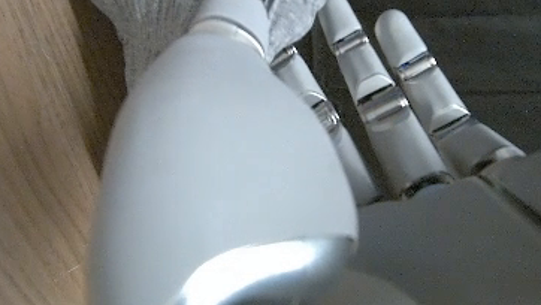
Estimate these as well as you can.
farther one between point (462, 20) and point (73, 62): Point (462, 20)
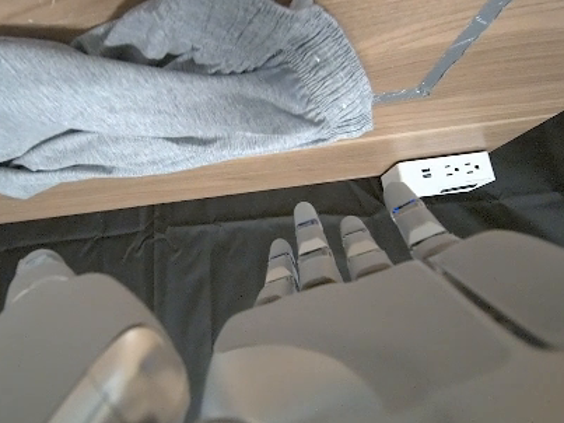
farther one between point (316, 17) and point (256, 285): Point (256, 285)
